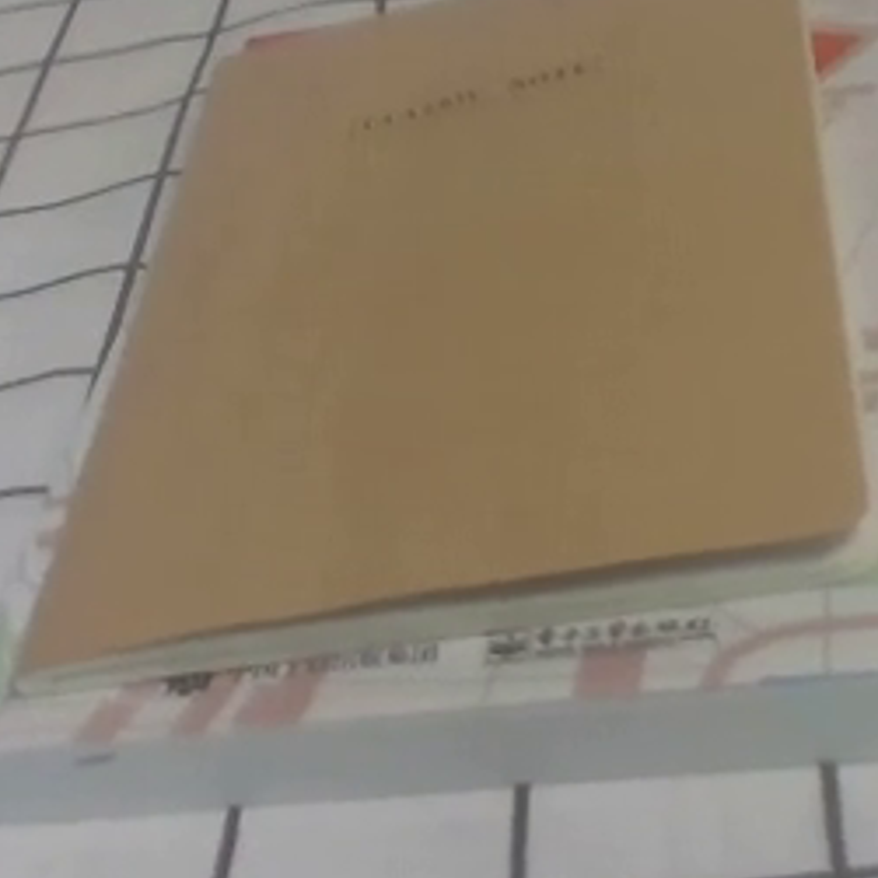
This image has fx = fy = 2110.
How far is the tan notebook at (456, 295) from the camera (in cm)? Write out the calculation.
True size ≈ 13.9 cm
Edges: (124, 355), (826, 230)
Size in the image = √((826 − 124)² + (355 − 230)²) = 713 px
Distance = focal length × true size / size in the image = 2110 × 13.9 / 713 = 41.1 cm
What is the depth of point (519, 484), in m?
0.349
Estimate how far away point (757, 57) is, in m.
0.439
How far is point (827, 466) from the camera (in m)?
0.334
